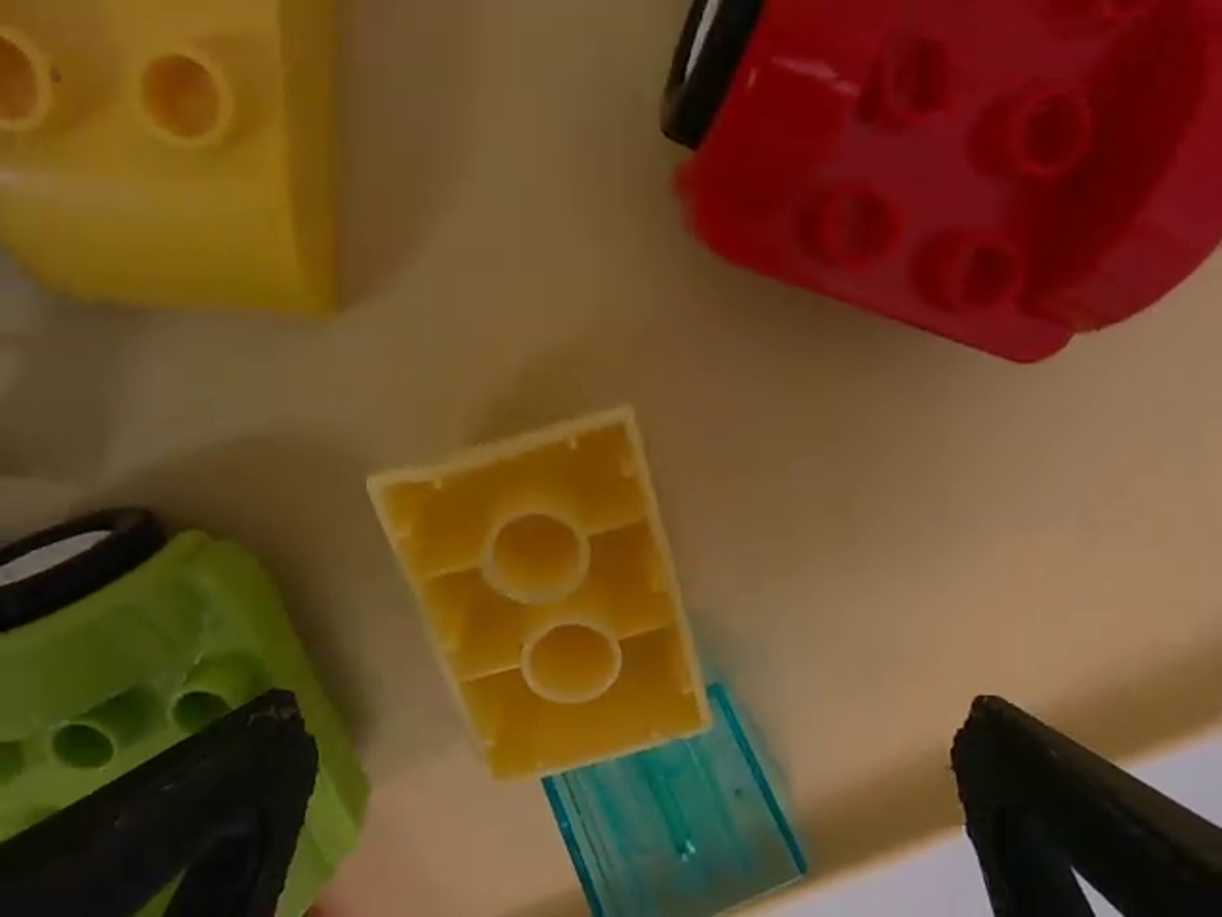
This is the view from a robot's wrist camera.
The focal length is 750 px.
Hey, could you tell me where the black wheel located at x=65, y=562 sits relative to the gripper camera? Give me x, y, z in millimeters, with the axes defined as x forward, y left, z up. (93, 71, -12)
